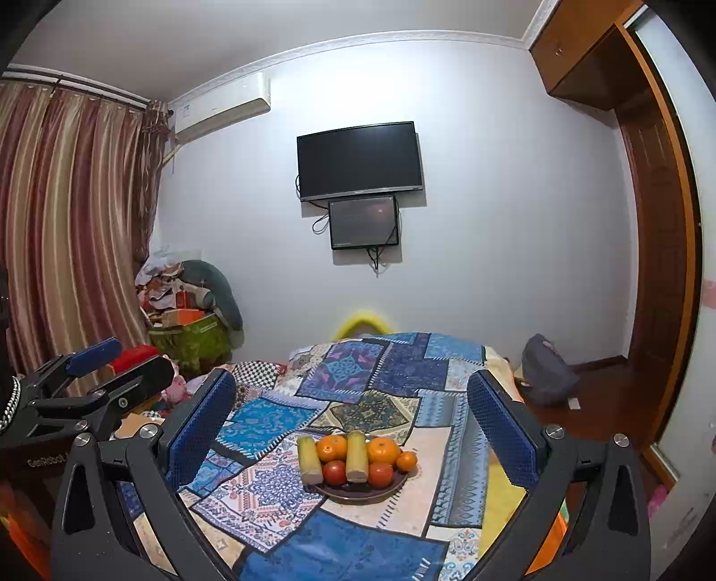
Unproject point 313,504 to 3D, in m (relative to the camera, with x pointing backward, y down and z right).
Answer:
(-0.348, 0.331, -0.058)

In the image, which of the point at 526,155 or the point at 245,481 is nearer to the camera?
the point at 245,481

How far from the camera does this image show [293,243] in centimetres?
170.6

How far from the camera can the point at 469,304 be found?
1572 millimetres

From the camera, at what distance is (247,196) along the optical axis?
1708mm

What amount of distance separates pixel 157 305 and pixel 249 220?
34.19 inches

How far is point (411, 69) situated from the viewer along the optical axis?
1.34 metres

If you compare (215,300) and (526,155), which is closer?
(526,155)

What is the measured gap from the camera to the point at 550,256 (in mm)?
1408

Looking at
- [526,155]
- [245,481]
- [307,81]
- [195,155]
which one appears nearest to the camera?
[245,481]

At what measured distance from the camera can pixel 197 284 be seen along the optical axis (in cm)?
169.2

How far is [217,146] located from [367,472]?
217.3 centimetres

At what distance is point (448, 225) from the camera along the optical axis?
1511mm

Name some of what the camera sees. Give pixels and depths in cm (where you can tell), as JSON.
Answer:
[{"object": "green box", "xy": [193, 335], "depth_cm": 150.4}, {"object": "grey bag", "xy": [546, 371], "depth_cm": 128.8}, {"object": "dark round plate", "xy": [358, 495], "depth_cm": 36.6}, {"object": "patchwork cloth", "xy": [358, 550]}]

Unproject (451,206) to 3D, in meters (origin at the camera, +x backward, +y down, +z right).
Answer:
(-1.486, -0.525, 0.591)

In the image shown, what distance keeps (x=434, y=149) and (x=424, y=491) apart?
65.20 inches

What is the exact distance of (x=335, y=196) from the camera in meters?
1.53

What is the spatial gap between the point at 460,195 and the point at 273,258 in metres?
1.23
